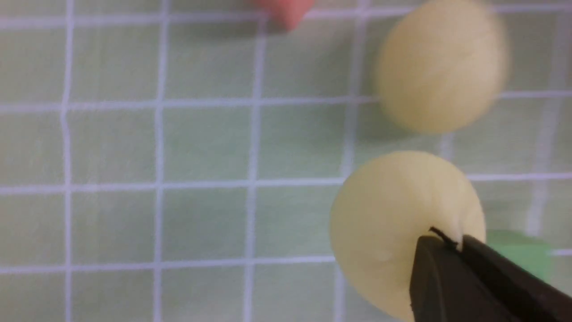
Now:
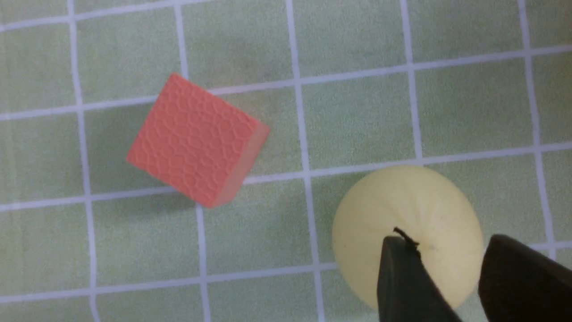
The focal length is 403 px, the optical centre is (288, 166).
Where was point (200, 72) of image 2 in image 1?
out of view
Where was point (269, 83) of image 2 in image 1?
out of view
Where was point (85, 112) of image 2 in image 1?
out of view
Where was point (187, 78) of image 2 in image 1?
out of view
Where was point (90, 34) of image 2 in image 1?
out of view
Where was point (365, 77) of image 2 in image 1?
out of view
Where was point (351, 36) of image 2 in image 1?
out of view
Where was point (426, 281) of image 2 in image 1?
on the gripper
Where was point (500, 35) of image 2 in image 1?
out of view
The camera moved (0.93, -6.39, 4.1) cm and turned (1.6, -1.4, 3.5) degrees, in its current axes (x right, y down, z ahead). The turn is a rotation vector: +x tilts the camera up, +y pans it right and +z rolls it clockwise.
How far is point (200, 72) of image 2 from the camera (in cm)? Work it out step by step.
Match in image 1: out of view, so can't triangulate
Estimated depth ≈ 17.6 cm
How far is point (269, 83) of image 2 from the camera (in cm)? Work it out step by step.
Match in image 1: out of view, so can't triangulate
Estimated depth ≈ 17.5 cm
